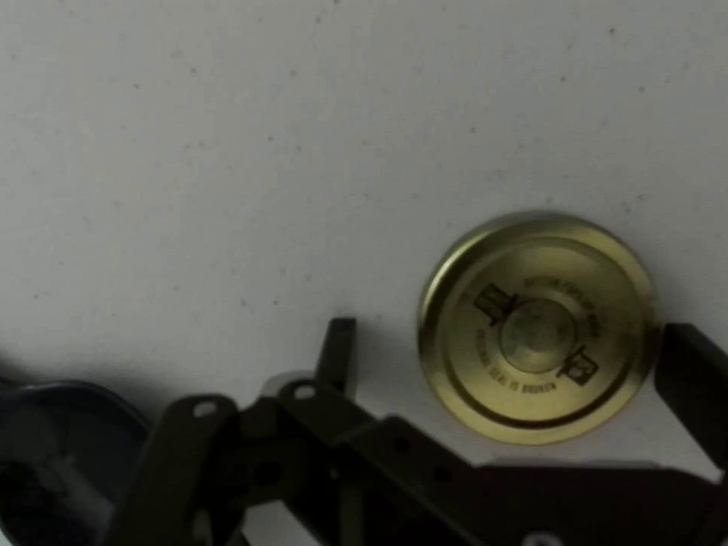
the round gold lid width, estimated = 6.4 centimetres.
